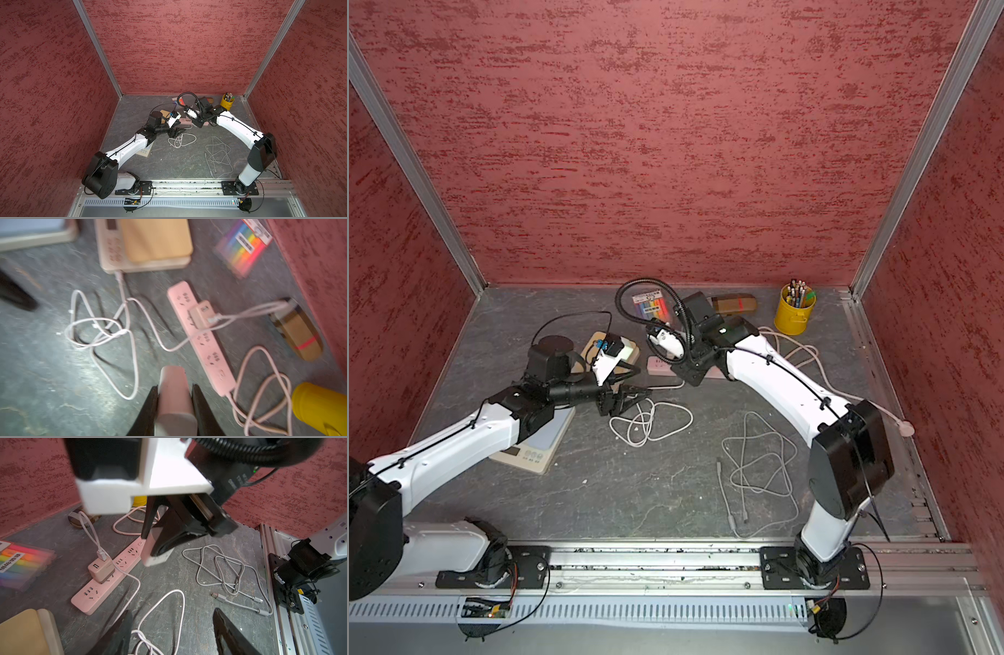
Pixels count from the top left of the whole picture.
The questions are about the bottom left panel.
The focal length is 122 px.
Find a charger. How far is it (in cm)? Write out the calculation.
Pixel: (101, 569)
Opposite edges: (95, 560), (109, 577)
Size in pixels = √((109 - 95)² + (577 - 560)²) = 22 px
True size ≈ 4.5 cm
Depth = focal length · true size / size in pixels = 122 · 4.5 / 22 = 25.0 cm
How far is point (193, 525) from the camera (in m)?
0.109
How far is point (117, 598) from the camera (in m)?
0.278
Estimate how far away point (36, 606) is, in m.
0.241
